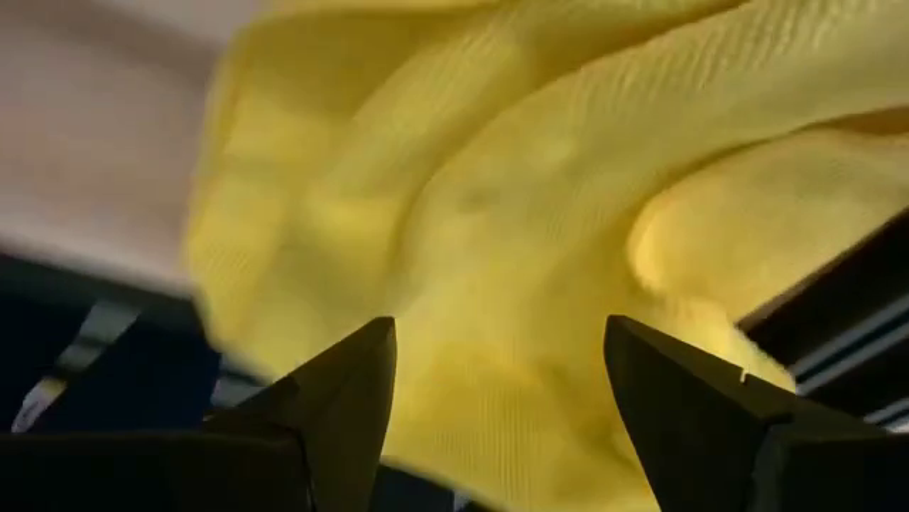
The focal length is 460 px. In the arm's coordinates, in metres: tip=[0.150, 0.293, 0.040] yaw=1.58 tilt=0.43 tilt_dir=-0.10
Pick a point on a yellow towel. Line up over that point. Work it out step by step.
Yellow towel: pixel (570, 214)
Spot straight below the gripper: (506, 219)
Error right in the picture ≈ 0.019 m
Error up in the picture ≈ 0.000 m
Picture right, in the arm's axes = (cos(yaw), sin(yaw)) = (cos(1.58), sin(1.58)) = (-0.009, 1.000)
Picture up, in the arm's axes = (-sin(yaw), cos(yaw)) = (-1.000, -0.009)
Move = error right × picture right + error up × picture up = 0.019 × (-0.009, 1.000) + 0.000 × (-1.000, -0.009) = (0.000, 0.019) m
New position = tip + move = (0.150, 0.293) + (0.000, 0.019) = (0.150, 0.312) m
Distance to move = √(0.000² + 0.019²) = 0.019 m
Lined up before moving (within 0.02 m)? 0.019 < 0.02, so yes
